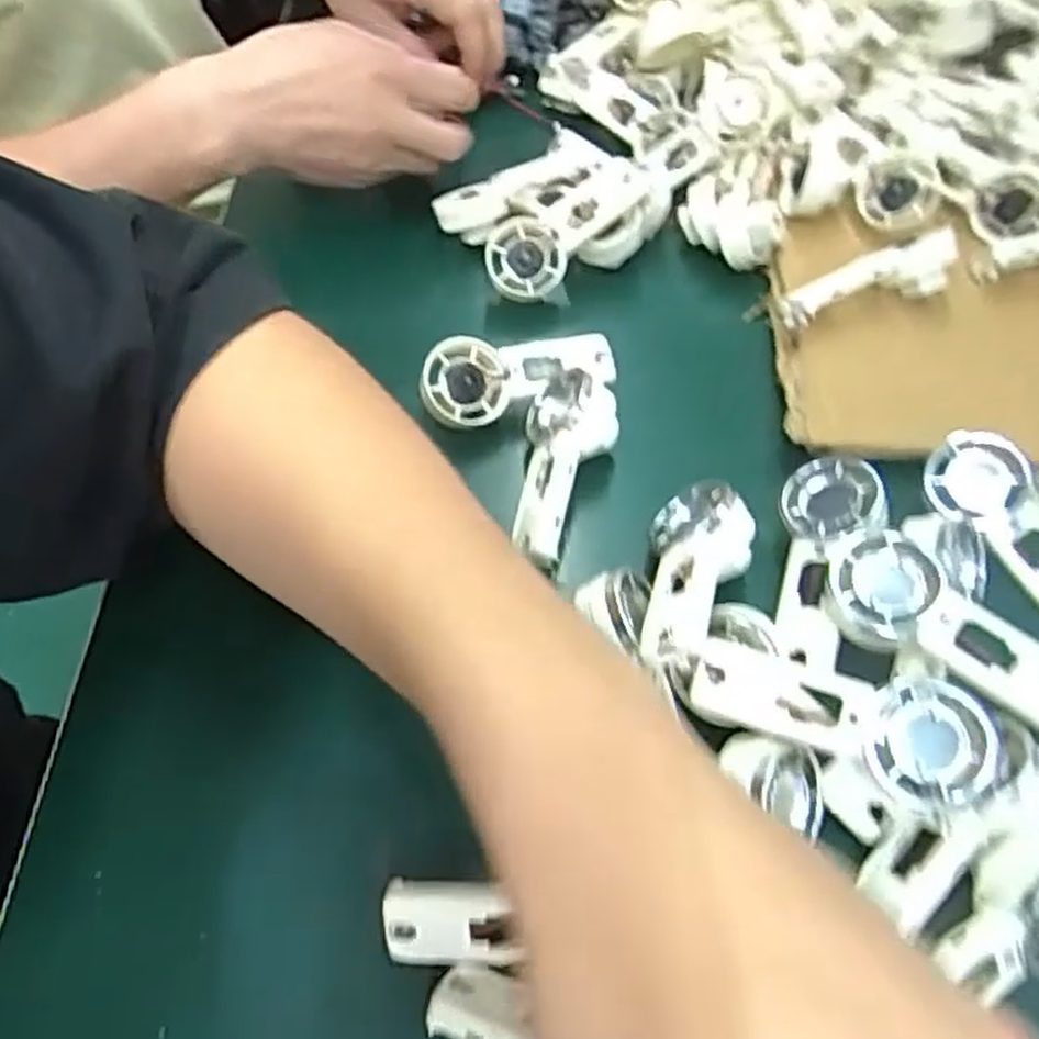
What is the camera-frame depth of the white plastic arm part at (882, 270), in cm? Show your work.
Opposite edges: (779, 315), (959, 253)
Real size across the view: about 9.2 cm
Size in pixels = sqrt((959 - 779)^2 + (315 - 253)^2) = 190 px
Focal length: about 850 px
Depth = focal length * real size / size in pixels = 850 * 9.2 / 190 = 41.2 cm
